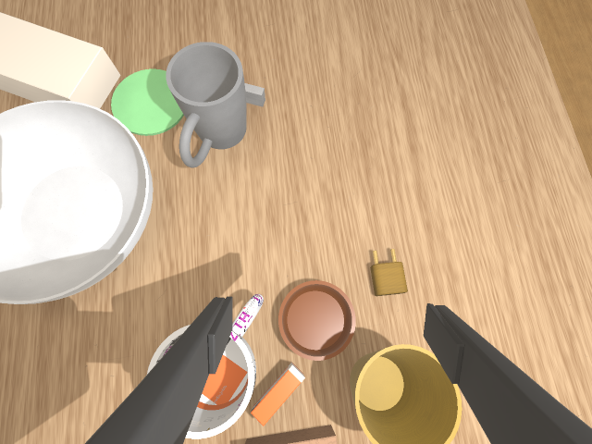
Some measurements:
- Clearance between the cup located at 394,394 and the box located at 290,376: 4 cm
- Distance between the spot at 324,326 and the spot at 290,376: 6 cm
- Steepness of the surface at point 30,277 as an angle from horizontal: 35°
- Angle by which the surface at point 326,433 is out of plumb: 1°
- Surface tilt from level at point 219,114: 88°
